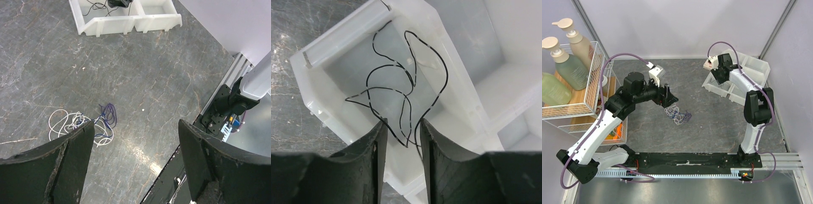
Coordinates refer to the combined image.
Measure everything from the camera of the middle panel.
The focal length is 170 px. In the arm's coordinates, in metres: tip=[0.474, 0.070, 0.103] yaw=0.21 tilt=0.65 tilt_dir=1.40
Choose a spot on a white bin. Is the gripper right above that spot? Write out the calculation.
White bin: at (326, 102)
Spot straight below the gripper: (387, 99)
Offset right in the image ≈ -0.063 m
Offset up in the image ≈ 0.020 m
Image right, in the arm's axes = (cos(yaw), sin(yaw)) = (cos(0.21), sin(0.21)) = (0.978, 0.208)
Image up, in the arm's axes = (-sin(yaw), cos(yaw)) = (-0.208, 0.978)
Move = offset right · image right + offset up · image up = -0.063 · (0.978, 0.208) + 0.020 · (-0.208, 0.978) = (-0.066, 0.006) m
Target = tip + move = (0.474, 0.070) + (-0.066, 0.006) = (0.408, 0.076) m
Length of the move = √((-0.066)² + 0.006²) = 0.066 m
Lined up (within 0.02 m)? 0.066 ≥ 0.02, so no
